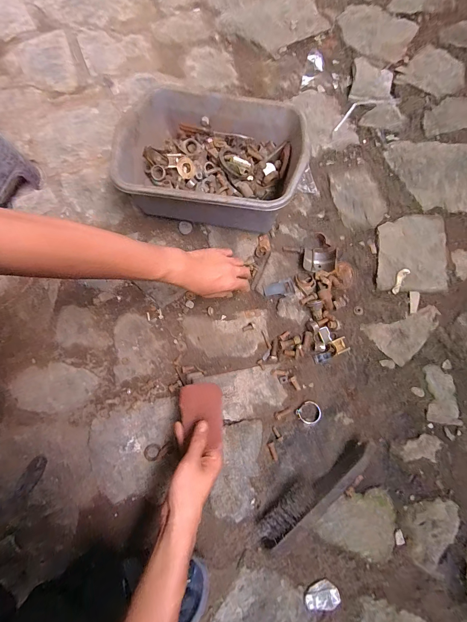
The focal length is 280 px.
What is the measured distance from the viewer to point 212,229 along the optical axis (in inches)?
22.91

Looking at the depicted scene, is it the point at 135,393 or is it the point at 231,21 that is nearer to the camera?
the point at 135,393

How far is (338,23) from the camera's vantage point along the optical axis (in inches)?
29.69

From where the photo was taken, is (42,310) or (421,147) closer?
(42,310)

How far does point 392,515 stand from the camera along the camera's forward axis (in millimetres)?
462

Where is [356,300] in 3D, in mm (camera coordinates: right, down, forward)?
(250, -22, 560)

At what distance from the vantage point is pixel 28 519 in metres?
0.456

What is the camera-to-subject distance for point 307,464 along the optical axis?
0.479m

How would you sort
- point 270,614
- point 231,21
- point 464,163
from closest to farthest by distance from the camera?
point 270,614 < point 464,163 < point 231,21

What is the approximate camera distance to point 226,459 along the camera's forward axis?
48.4cm

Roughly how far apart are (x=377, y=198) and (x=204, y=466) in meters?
0.629

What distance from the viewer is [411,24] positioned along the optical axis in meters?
0.744

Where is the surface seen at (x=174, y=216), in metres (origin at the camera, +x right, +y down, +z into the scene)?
(-0.123, -0.198, 0.579)

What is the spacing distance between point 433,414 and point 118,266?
58.1cm

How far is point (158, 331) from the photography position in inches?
21.29

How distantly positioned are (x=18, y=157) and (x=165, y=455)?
64.0 cm

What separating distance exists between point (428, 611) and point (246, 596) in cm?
28.9

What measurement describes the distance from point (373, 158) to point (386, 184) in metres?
0.074

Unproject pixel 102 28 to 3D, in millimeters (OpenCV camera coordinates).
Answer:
(-350, -752, 734)

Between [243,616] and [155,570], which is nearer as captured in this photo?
[155,570]

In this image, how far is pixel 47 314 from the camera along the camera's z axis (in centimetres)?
54.5

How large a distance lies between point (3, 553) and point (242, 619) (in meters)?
0.389

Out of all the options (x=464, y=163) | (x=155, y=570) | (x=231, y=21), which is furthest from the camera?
(x=231, y=21)
